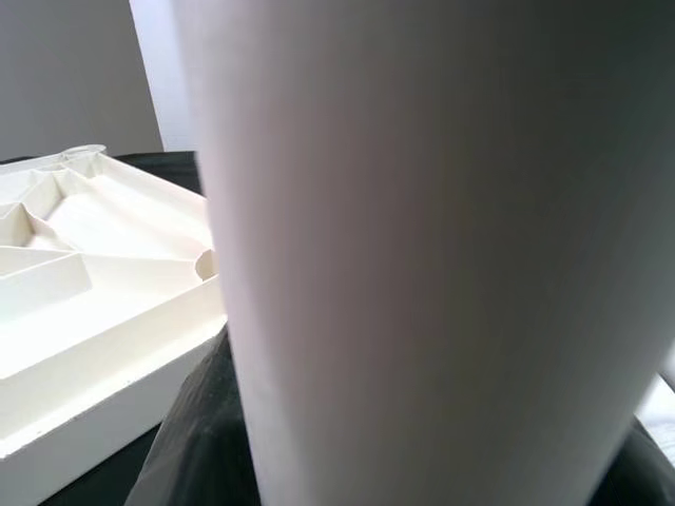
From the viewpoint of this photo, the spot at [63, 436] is 16 cm away.
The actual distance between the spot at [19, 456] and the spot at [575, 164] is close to 20 cm.
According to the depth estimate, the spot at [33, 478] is 16 cm from the camera.
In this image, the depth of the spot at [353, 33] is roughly 4 cm.
